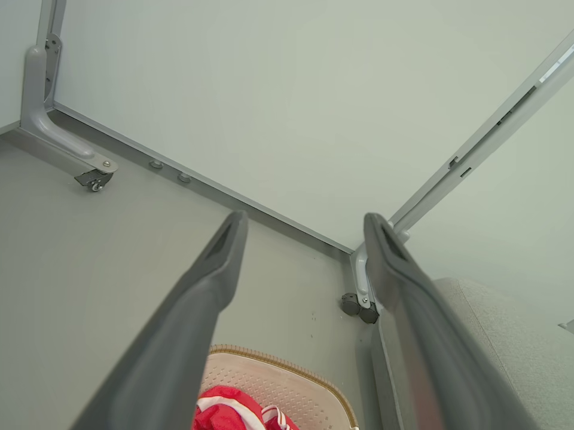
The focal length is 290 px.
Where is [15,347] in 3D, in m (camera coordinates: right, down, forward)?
(-0.404, 0.198, 0.432)

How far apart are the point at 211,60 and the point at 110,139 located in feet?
1.356

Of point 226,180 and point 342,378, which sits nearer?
point 342,378

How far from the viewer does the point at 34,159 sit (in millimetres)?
668

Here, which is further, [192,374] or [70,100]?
[70,100]

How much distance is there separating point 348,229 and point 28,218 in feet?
2.550

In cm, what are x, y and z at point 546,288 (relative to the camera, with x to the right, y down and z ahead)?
(95.8, 27.2, 102.6)

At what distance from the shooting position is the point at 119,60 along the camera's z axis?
65.1cm

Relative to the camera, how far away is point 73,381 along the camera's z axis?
44.2cm

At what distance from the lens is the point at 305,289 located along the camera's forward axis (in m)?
0.831

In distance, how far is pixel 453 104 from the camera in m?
0.674

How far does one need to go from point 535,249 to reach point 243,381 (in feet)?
3.278

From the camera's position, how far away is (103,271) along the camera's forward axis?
58.1 centimetres

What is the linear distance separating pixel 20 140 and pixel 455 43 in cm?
98.9

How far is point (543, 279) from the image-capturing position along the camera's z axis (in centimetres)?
100.1

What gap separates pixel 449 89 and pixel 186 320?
0.781 metres

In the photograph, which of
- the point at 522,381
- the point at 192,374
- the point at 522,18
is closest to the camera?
the point at 192,374

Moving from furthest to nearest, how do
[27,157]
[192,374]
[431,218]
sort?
[431,218], [27,157], [192,374]

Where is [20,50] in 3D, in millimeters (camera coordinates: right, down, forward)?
(-485, -299, 511)

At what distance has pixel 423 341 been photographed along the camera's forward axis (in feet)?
0.211

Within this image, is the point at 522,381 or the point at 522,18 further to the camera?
the point at 522,18

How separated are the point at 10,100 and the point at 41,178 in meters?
0.171

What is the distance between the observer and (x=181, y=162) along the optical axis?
79.9 cm
